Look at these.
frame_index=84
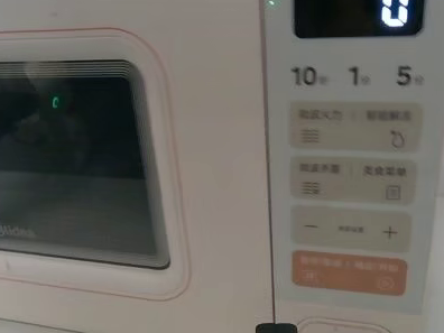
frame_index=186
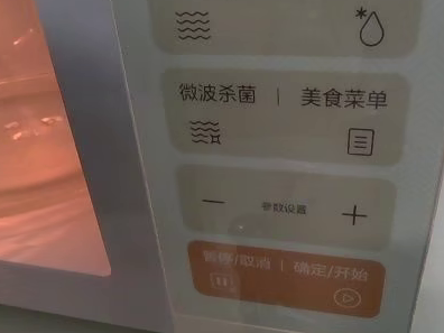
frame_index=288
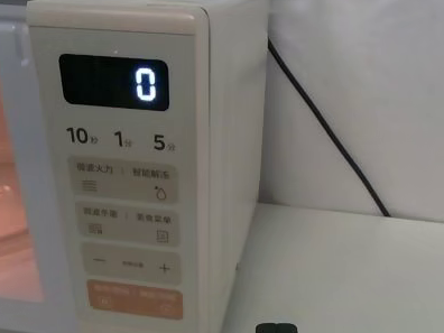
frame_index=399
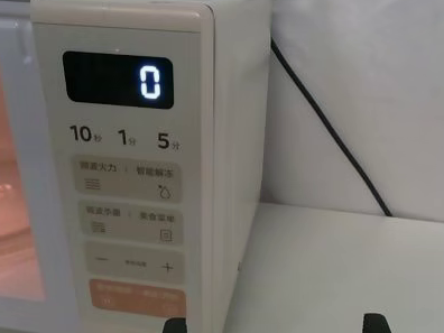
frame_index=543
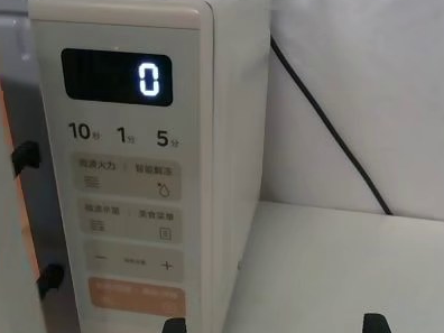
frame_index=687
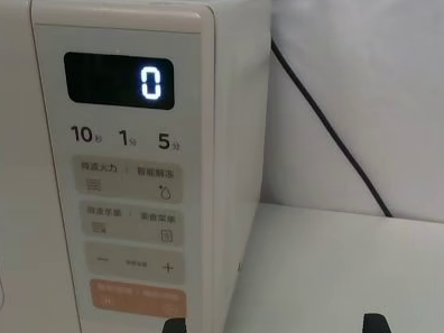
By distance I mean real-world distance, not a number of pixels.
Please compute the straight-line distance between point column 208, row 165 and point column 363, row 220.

36.3 centimeters

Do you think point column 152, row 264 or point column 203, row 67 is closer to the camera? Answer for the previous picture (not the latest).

point column 203, row 67

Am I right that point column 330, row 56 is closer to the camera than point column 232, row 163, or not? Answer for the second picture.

yep

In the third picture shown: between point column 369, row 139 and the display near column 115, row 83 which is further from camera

point column 369, row 139

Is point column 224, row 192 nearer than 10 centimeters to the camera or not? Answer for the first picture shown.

nope

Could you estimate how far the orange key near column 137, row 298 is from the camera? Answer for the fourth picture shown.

26.4 centimeters

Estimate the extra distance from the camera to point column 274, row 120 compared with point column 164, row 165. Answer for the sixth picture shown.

29.5 centimeters

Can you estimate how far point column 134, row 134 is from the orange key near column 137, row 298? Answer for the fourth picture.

10.5 centimeters

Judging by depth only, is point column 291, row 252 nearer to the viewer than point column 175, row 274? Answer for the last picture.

nope

